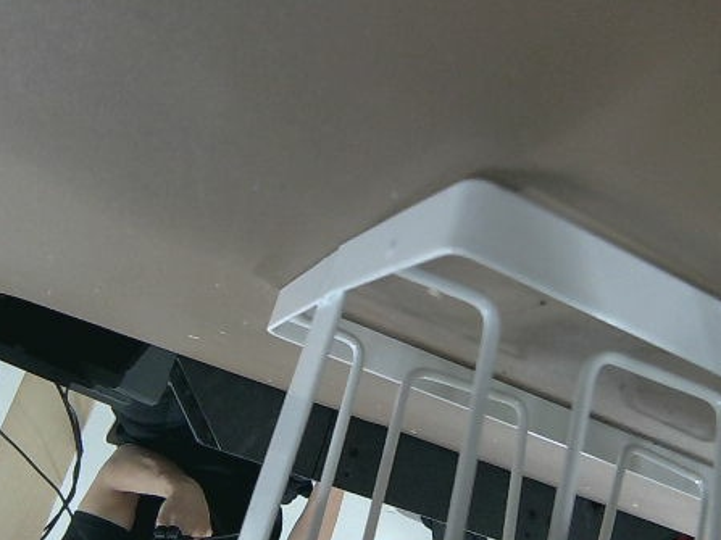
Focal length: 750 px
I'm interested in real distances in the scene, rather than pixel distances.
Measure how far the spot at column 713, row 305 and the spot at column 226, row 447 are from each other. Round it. approximately 37 cm
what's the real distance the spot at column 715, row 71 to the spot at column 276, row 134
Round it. approximately 8 cm
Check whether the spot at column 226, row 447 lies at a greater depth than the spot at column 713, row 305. yep
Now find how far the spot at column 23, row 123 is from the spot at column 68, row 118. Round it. approximately 2 cm
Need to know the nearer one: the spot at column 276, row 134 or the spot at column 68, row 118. the spot at column 276, row 134
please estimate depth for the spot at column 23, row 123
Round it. approximately 18 cm
